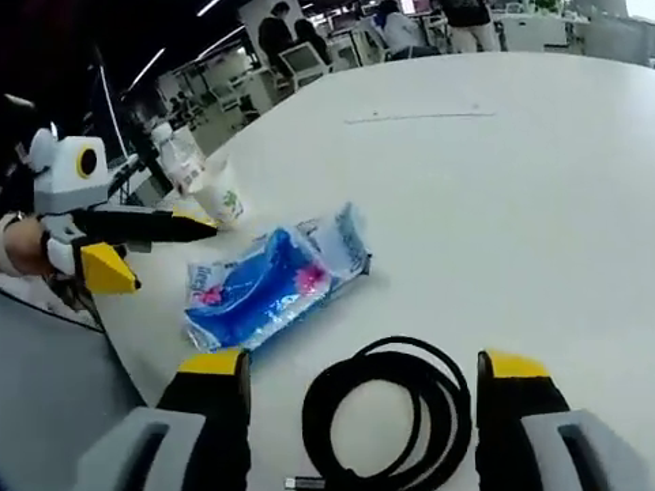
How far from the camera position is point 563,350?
13.3cm

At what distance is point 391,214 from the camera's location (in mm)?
296

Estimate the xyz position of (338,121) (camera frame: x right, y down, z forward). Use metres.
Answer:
(0.019, -0.259, 0.565)

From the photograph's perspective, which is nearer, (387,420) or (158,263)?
(387,420)

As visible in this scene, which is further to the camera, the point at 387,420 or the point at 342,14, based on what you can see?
the point at 342,14

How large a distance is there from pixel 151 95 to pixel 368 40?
4.100 meters

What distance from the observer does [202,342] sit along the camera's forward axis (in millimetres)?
218

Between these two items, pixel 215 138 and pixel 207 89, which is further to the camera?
pixel 207 89

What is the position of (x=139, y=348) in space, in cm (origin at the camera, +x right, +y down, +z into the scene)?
(-24.3, 13.4, 29.4)

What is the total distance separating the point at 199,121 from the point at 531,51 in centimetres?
520.8

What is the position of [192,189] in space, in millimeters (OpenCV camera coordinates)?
(-191, -75, 368)

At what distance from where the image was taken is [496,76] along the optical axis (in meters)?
0.501

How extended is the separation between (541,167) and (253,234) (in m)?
0.364

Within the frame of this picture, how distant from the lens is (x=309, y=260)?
25.3 cm

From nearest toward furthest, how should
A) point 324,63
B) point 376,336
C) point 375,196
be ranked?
point 376,336 < point 375,196 < point 324,63

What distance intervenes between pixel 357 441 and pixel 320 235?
201 mm

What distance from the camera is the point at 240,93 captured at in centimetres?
382.4

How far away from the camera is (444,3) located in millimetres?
1673

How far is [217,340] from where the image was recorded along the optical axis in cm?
22.7

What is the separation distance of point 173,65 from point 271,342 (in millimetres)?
5992

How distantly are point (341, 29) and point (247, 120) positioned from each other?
201.0 centimetres

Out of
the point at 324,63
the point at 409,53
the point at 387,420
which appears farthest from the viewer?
the point at 324,63

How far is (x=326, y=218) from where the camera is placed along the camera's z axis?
31.5 cm
